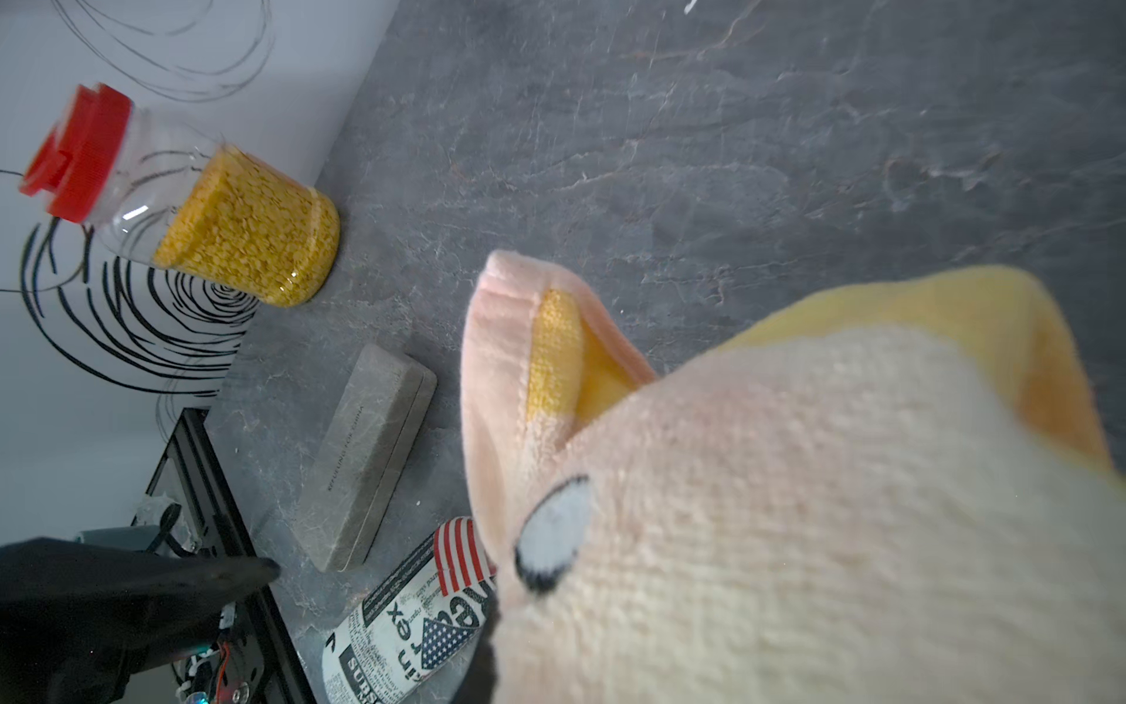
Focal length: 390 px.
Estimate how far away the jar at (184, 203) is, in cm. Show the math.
Real size ≈ 12.8 cm
Edge pixels: (155, 266), (217, 136)
Size in the image = √((217 − 155)² + (266 − 136)²) = 144 px
Distance = focal length × real size ÷ size in the image = 390 × 12.8 ÷ 144 = 34.7 cm
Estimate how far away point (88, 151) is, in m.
0.297
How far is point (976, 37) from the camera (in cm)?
18.7
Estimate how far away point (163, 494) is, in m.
0.541
